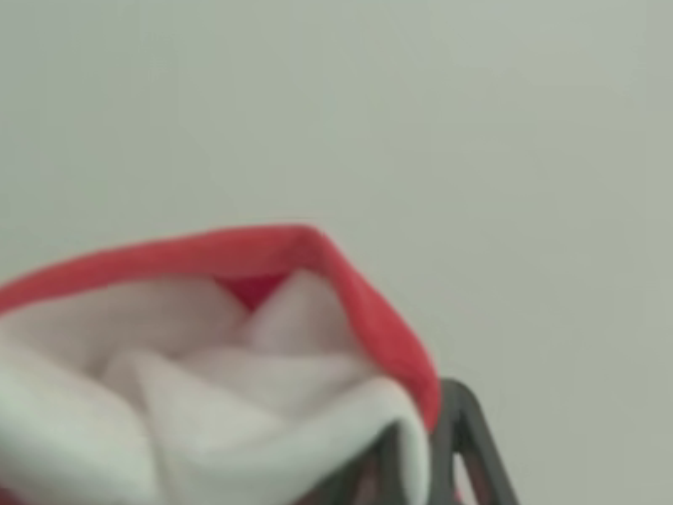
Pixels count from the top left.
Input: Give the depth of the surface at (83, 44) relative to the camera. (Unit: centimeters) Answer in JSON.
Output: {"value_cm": 45.0}
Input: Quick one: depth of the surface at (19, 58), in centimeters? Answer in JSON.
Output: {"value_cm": 44.5}
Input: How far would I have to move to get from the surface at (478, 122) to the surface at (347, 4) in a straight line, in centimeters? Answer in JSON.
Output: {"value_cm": 9.0}
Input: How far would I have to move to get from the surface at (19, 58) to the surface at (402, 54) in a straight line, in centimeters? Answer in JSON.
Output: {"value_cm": 19.3}
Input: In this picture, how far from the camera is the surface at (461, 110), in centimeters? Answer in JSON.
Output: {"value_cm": 43.7}
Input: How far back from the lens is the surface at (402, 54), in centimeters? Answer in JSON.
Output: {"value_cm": 43.9}
